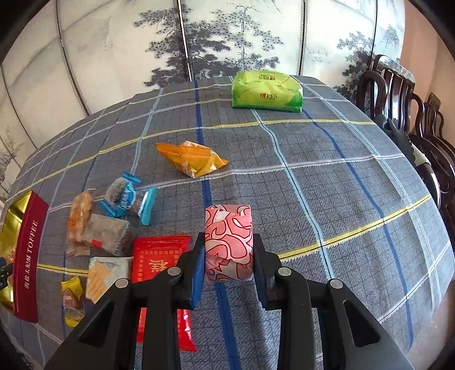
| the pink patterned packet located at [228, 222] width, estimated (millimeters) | 28 |
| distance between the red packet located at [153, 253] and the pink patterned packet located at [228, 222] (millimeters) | 86 |
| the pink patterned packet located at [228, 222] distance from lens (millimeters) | 108 |
